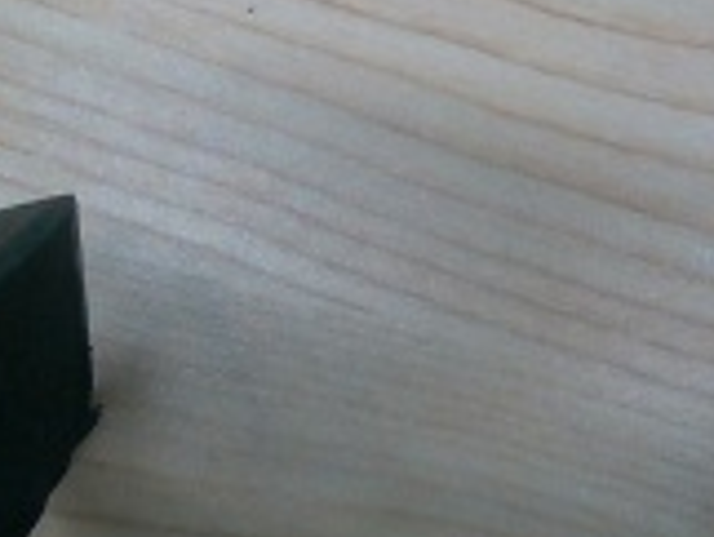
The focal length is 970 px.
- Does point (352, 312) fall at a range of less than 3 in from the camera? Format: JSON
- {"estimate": false}
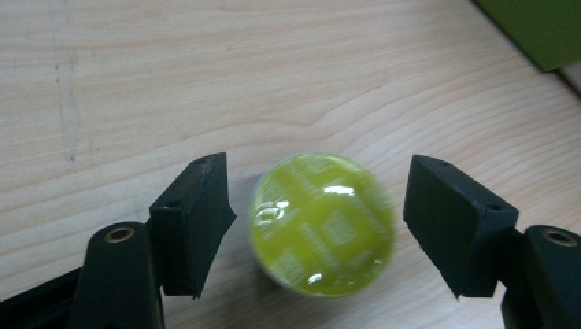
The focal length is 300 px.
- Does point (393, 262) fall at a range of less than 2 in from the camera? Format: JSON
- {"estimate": false}
